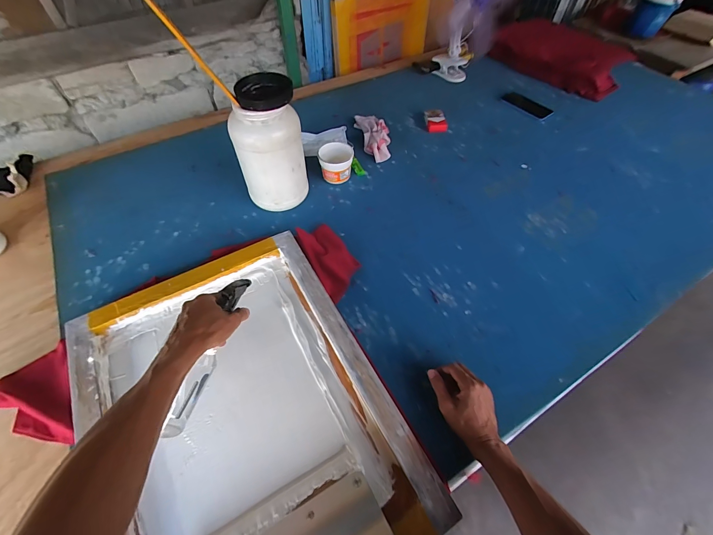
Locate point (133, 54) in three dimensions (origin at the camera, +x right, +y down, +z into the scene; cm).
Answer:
(-70.2, -67.1, 101.1)

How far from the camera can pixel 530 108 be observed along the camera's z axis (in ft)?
3.762

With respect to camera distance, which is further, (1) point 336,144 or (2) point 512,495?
(1) point 336,144

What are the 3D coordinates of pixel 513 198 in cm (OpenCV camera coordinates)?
(41.8, -18.3, 85.4)

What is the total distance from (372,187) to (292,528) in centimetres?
74.1

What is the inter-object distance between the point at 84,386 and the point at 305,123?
88.2 cm

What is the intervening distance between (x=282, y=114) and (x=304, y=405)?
567 millimetres

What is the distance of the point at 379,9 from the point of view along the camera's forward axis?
1.207m

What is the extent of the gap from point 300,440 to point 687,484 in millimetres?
1792

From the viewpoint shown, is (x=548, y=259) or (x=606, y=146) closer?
(x=548, y=259)

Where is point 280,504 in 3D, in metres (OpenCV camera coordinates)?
(-0.111, 0.345, 0.469)

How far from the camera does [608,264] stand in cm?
72.9

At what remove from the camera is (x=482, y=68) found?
1.207m

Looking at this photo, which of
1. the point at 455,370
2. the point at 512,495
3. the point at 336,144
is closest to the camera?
the point at 512,495

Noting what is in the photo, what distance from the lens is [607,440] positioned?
1.414 meters

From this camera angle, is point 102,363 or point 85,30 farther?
point 85,30

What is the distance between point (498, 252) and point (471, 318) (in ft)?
0.679

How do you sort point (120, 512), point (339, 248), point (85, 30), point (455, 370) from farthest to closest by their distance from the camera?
point (85, 30) → point (339, 248) → point (455, 370) → point (120, 512)

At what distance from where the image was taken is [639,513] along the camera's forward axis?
1.294 metres

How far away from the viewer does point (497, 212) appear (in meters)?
0.841

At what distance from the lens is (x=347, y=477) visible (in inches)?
18.80

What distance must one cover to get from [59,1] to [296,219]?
900 mm

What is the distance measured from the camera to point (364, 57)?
1.311 metres
